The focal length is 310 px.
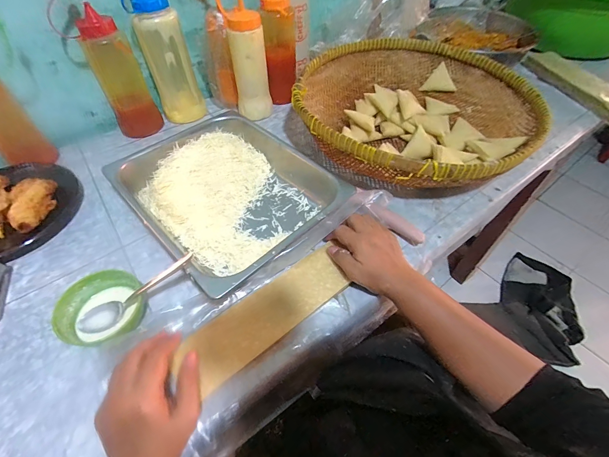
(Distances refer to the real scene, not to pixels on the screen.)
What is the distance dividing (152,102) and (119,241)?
32.3 centimetres

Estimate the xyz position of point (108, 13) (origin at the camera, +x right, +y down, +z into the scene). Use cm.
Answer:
(-34.3, -37.6, 53.5)

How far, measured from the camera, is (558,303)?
1.16m

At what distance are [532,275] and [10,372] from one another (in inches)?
61.98

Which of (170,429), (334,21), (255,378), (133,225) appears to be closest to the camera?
(170,429)

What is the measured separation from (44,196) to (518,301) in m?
1.46

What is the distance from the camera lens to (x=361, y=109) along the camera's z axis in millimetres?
667

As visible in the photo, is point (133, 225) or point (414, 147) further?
point (414, 147)

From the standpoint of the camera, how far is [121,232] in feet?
1.58

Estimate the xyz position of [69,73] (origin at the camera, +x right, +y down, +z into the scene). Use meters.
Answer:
(-0.439, -0.290, 0.570)

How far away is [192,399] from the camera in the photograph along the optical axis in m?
0.29

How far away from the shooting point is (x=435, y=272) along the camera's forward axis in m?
1.31

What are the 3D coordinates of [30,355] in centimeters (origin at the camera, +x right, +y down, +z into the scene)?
(-32.8, 15.1, 36.4)

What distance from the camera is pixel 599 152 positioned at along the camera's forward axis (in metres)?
1.60

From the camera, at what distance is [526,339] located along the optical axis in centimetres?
114.2

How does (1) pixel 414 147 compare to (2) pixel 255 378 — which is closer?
(2) pixel 255 378

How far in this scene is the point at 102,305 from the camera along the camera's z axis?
15.28 inches

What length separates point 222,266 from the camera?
436mm

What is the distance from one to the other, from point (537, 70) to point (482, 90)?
0.908 ft

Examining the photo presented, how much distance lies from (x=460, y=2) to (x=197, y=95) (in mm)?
983

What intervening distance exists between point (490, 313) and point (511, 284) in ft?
0.48

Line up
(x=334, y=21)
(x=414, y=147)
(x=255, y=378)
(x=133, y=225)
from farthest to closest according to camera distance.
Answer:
(x=334, y=21), (x=414, y=147), (x=133, y=225), (x=255, y=378)

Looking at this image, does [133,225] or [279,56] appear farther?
[279,56]
